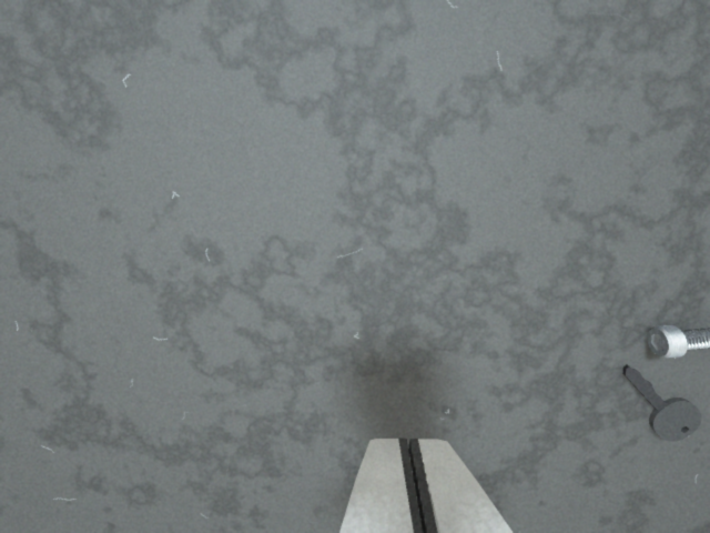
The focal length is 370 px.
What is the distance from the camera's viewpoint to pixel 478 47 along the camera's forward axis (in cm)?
15.6

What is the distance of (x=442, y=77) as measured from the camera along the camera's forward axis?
0.16 m

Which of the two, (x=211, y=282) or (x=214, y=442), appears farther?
(x=214, y=442)

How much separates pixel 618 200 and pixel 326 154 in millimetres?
138

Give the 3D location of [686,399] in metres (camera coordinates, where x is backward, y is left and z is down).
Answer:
(-0.197, -0.178, 0.071)

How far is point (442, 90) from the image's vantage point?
161 millimetres

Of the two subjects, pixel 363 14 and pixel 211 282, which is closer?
pixel 363 14

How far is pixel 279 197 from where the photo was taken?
0.17m

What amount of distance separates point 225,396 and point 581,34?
242mm

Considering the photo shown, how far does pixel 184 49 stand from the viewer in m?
0.16

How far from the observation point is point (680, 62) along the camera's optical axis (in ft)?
0.52

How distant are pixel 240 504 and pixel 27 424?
0.13 m

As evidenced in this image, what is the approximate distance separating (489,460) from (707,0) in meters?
0.24

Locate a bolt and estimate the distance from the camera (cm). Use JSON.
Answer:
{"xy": [677, 340], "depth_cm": 17.3}

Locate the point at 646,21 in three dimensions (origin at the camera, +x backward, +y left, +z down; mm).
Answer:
(-153, -122, -102)

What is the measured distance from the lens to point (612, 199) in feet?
0.56

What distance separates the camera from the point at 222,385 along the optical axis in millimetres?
199

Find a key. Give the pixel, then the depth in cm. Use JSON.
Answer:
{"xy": [668, 412], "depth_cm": 19.6}
